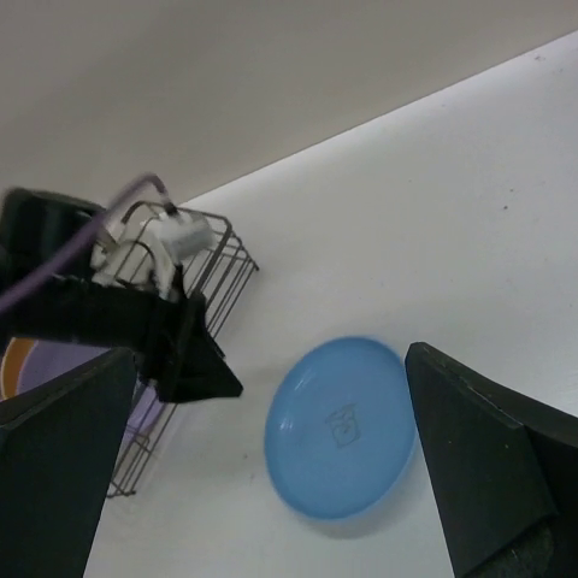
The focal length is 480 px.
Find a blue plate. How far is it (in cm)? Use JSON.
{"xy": [341, 432], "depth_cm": 51.7}
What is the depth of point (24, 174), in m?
0.847
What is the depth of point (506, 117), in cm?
60.8
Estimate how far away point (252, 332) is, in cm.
66.1
